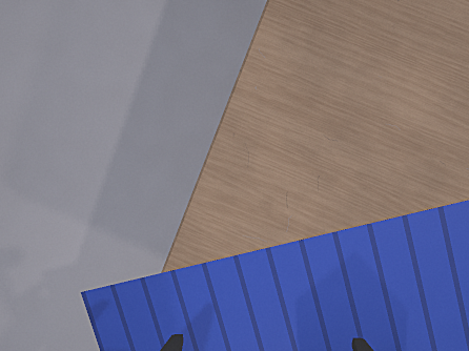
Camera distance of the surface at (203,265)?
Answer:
About 26.4 cm
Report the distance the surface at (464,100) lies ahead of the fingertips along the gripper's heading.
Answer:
About 14.4 cm
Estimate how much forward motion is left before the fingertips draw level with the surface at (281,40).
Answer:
About 16.7 cm
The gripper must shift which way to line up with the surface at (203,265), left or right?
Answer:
Left
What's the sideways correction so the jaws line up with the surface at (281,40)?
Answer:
Right by 1.3 cm
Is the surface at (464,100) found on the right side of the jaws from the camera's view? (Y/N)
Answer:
Y
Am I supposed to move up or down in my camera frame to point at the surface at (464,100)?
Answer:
Up
